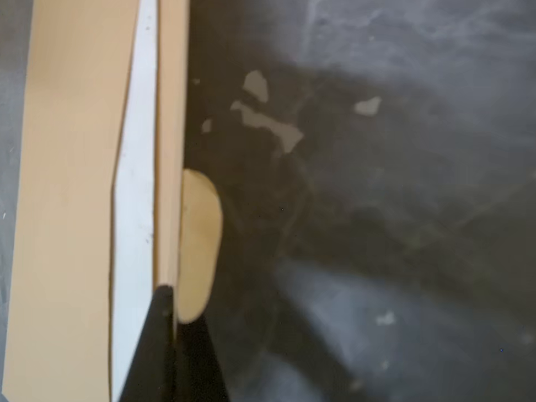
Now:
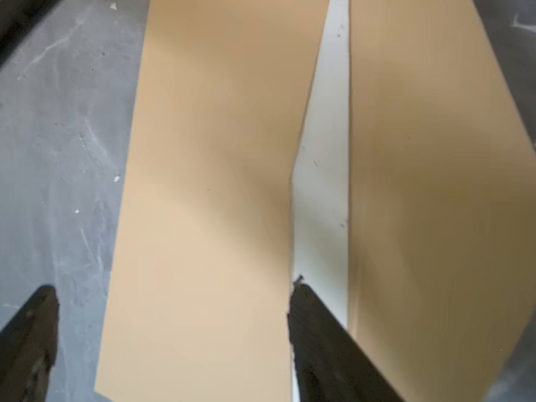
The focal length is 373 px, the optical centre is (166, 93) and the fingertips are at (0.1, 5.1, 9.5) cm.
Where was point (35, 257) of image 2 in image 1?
out of view
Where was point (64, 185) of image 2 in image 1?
out of view
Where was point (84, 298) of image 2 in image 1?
out of view
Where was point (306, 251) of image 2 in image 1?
[123, 273]
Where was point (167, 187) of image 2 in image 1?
[41, 222]
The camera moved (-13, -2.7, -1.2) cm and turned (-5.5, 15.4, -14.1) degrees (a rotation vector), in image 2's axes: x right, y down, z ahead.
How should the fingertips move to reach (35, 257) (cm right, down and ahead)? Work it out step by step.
In image 1: out of view, so can't triangulate
Depth ≈ 20.8 cm
Right of the camera ≈ -7.4 cm
Down from the camera ≈ 8.6 cm
From the fingertips = (right, down, depth) - fingertips = (-7.4, 8.6, 20.8) - (0.1, 5.1, 9.5) = (-7.5, 3.5, 11.3) cm
If I closed now, would that point be between the fingertips? no
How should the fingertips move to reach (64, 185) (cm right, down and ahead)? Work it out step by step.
In image 1: out of view, so can't triangulate
Depth ≈ 20.6 cm
Right of the camera ≈ -5.7 cm
Down from the camera ≈ 4.7 cm
From the fingertips = (right, down, depth) - fingertips = (-5.7, 4.7, 20.6) - (0.1, 5.1, 9.5) = (-5.8, -0.4, 11.1) cm
If I closed now, would that point be between the fingertips? no
